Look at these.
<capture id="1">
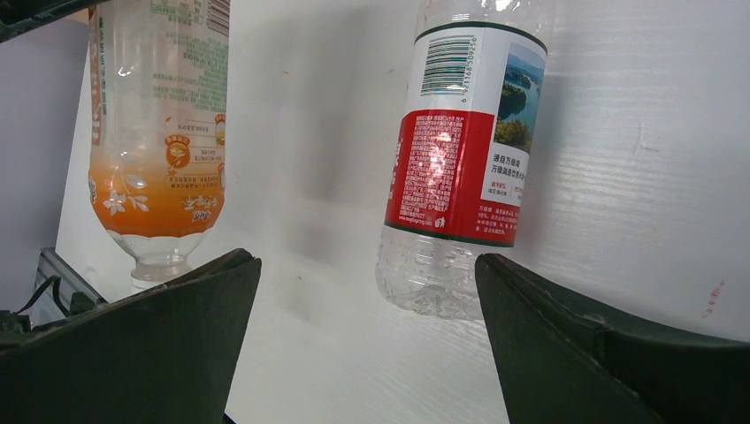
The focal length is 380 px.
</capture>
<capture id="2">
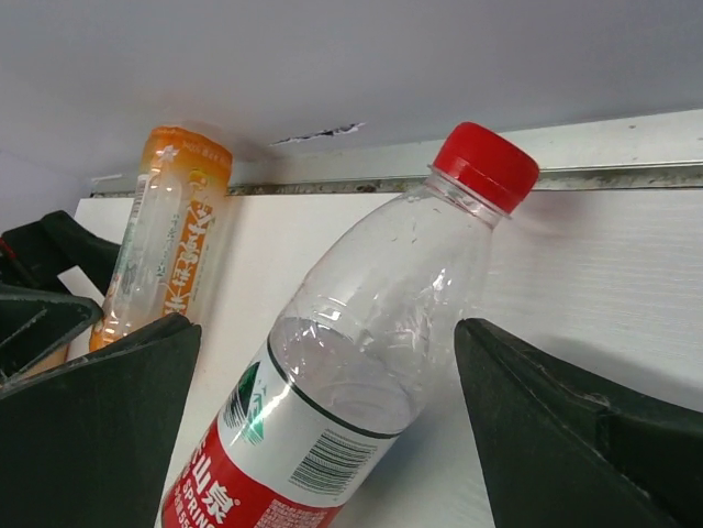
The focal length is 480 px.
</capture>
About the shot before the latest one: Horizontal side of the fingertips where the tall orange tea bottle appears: left
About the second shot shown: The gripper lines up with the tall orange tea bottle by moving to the left.
